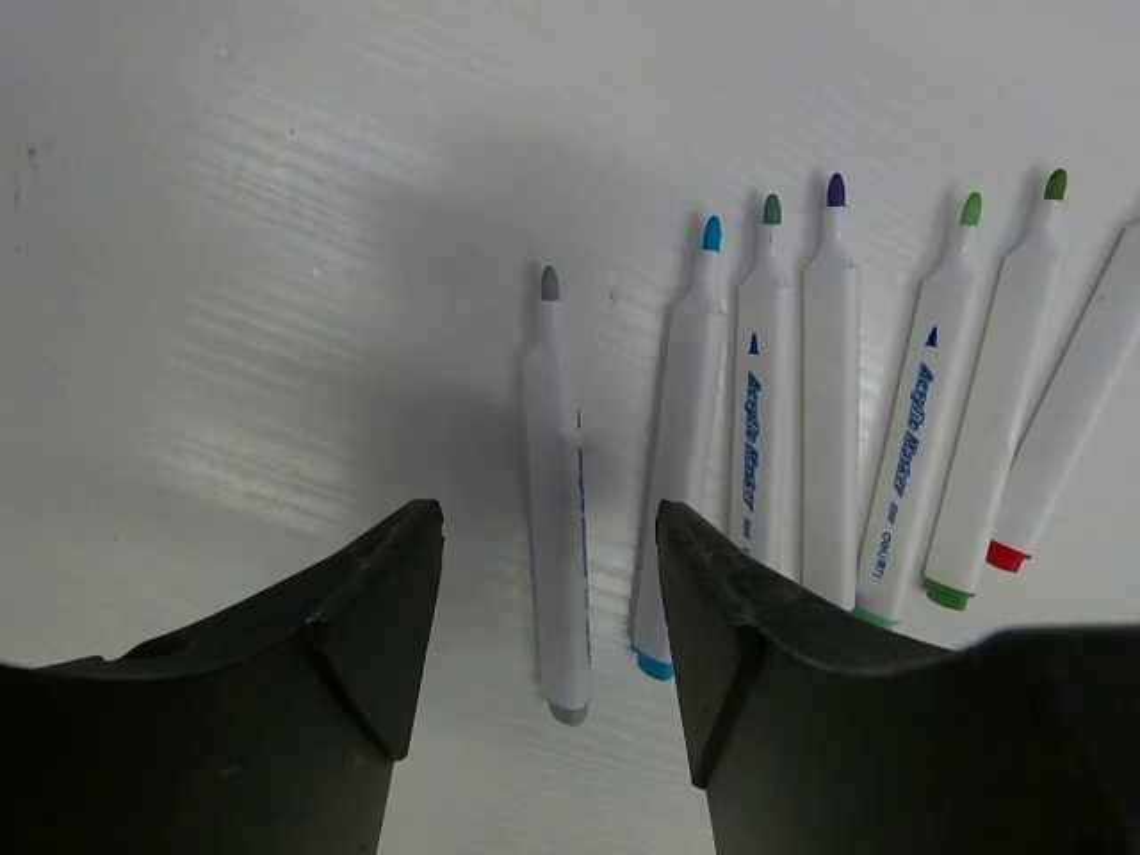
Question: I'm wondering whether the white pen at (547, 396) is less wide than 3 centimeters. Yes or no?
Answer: yes

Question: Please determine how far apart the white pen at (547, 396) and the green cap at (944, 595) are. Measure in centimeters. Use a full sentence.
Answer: The white pen at (547, 396) and the green cap at (944, 595) sit about 12.2 centimeters from each other.

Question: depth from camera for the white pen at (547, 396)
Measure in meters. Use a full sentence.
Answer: The distance between the lens and the white pen at (547, 396) is 0.159 meters.

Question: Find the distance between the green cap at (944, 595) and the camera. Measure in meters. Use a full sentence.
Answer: The camera sees the green cap at (944, 595) at a depth of 0.187 meters.

